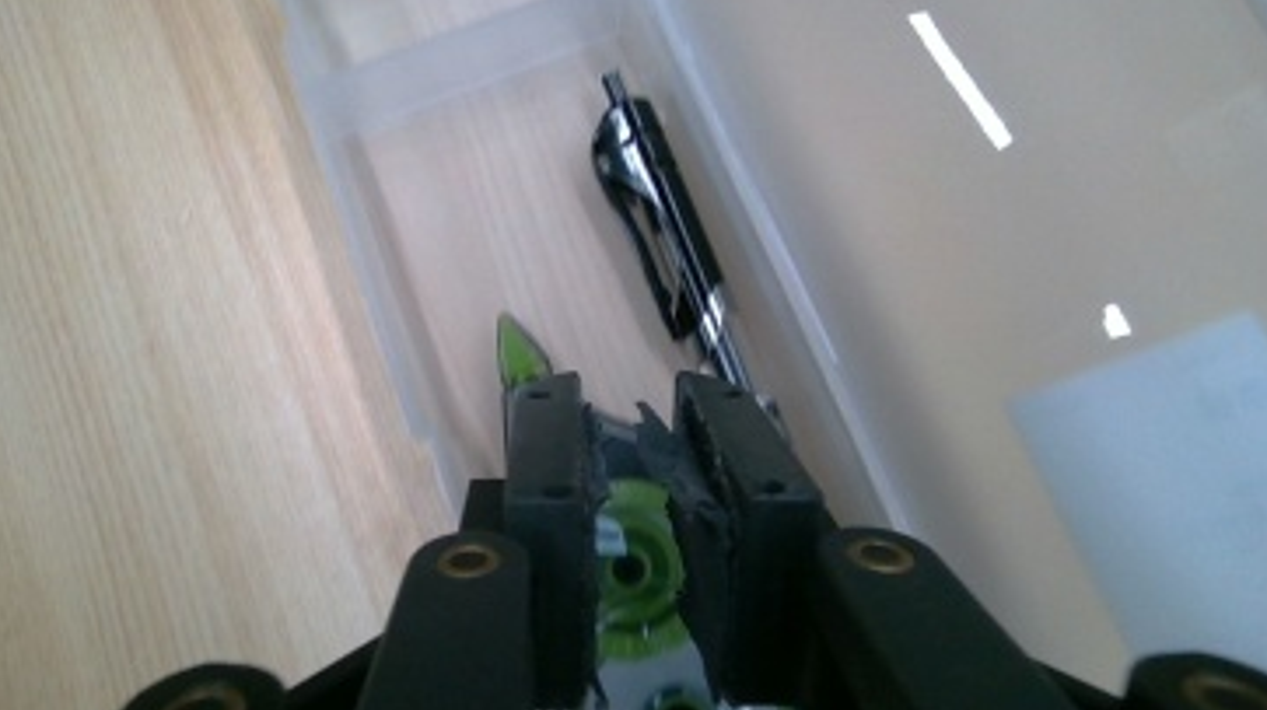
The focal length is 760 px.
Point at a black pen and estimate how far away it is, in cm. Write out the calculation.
Position in the image: (659, 208)
Opposite edges: (637, 247), (698, 221)
Span in pixels = sqrt((698 - 637)^2 + (247 - 221)^2) = 66 px
Physical span: about 1.3 cm
Distance = focal length * physical span / span in pixels = 760 * 1.3 / 66 = 15.0 cm
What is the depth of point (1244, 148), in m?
0.155
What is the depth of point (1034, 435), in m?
0.140
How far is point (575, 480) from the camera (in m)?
0.079
